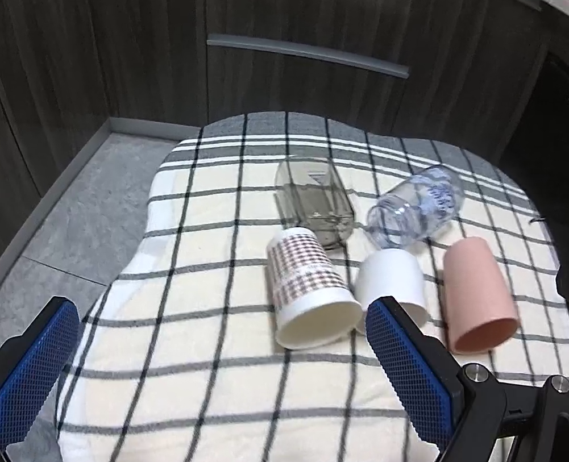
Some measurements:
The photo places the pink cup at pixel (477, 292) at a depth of 290 mm.
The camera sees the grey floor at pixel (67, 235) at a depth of 891 mm.
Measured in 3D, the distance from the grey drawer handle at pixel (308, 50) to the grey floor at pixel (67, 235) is 886 mm.
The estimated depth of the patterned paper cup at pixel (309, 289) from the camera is 269 mm.
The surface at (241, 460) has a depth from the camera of 232 mm.
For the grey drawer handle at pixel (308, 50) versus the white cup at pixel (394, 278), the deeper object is the grey drawer handle.
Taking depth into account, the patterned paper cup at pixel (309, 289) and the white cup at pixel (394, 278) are 79 mm apart.
